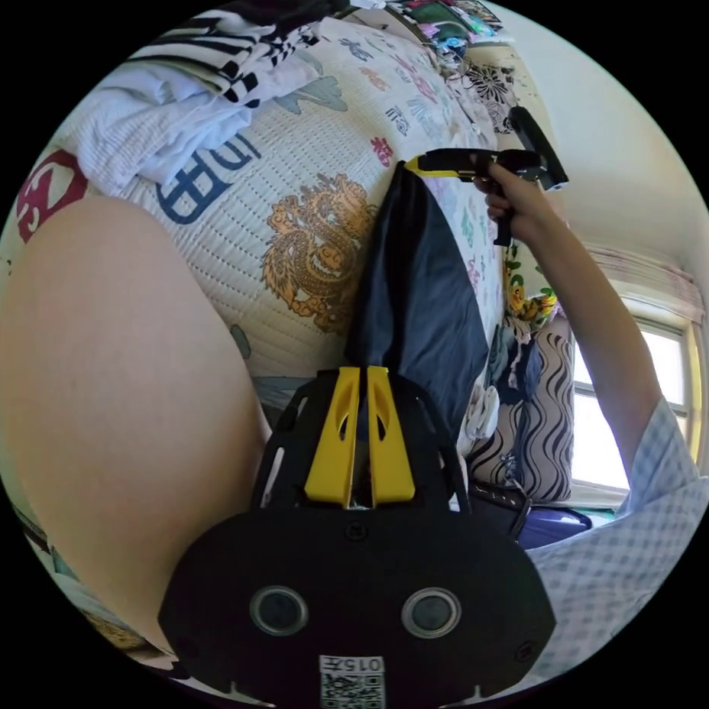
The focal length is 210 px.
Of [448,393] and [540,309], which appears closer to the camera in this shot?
[448,393]

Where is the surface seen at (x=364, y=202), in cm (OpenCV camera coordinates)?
(1.1, -18.6, 22.5)

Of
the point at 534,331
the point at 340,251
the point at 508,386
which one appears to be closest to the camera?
the point at 340,251

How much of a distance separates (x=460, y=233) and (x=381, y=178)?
0.33 metres

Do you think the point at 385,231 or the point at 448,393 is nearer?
the point at 385,231

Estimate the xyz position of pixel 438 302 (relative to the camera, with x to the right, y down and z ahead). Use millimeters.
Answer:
(146, -92, 351)

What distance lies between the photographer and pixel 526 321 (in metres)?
1.34

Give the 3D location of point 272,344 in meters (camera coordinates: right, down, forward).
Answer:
(-0.076, -0.010, 0.191)

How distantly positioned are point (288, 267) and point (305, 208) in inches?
2.45

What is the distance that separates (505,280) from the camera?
1.21 metres

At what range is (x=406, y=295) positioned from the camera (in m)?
0.26

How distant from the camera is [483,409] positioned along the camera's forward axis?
71.5cm

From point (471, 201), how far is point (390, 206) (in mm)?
547

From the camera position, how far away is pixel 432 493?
0.06 meters

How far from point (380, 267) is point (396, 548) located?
0.25 m

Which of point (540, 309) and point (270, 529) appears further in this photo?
point (540, 309)

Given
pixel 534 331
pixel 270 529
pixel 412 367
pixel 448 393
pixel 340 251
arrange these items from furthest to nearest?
pixel 534 331 > pixel 448 393 > pixel 412 367 > pixel 340 251 > pixel 270 529

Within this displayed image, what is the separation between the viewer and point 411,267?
0.841 ft

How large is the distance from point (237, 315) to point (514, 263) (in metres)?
1.60

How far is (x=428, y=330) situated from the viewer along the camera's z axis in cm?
34.7

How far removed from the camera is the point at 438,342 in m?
0.39

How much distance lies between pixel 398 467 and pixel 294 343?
162mm

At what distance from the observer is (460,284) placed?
40.0 cm
